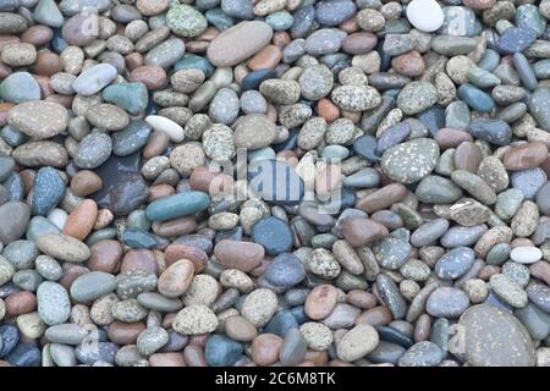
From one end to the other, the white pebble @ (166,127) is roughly 1.5 inches.
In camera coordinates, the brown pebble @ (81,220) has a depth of 42.5 inches.
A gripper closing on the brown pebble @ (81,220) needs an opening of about 0.9 inches.
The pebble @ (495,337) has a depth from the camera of 39.5 inches.
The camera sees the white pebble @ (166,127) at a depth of 44.5 inches.
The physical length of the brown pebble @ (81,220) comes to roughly 1.4 inches.
